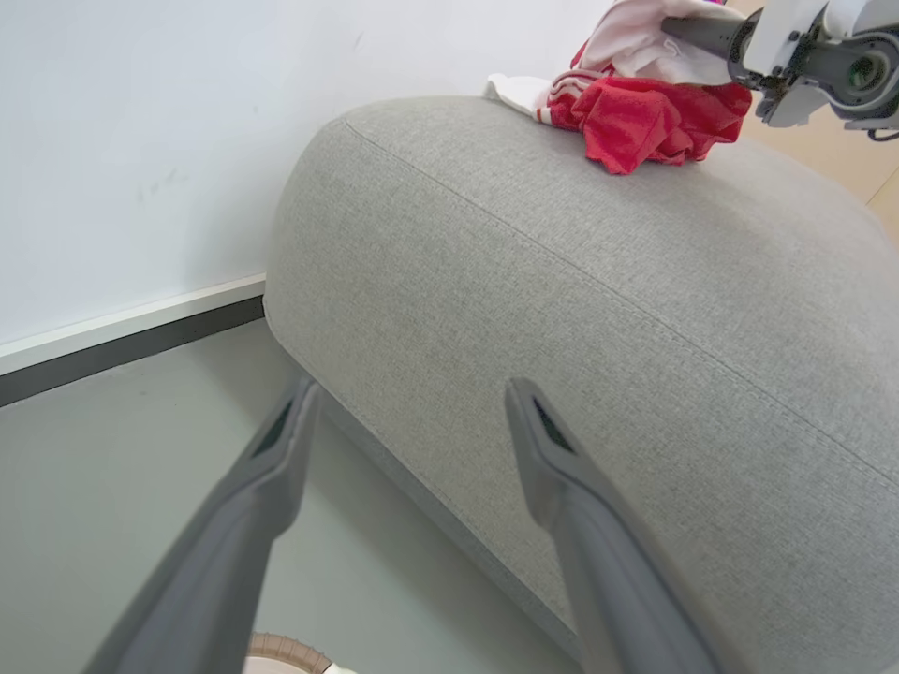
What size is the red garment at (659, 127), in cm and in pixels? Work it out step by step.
Physical size ≈ 14.7 cm
Endpoints: (552, 122), (739, 131)
Size in pixels = √((739 - 552)² + (131 - 122)²) = 187 px
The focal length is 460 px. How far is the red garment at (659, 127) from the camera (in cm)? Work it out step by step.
Depth = focal length × physical size / size in pixels = 460 × 14.7 / 187 = 36.2 cm
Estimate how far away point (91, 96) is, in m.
0.36
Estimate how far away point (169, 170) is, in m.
0.45
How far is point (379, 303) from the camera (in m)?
0.36
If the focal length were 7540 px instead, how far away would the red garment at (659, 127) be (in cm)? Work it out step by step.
Depth = focal length × physical size / size in pixels = 7540 × 14.7 / 187 = 592.7 cm
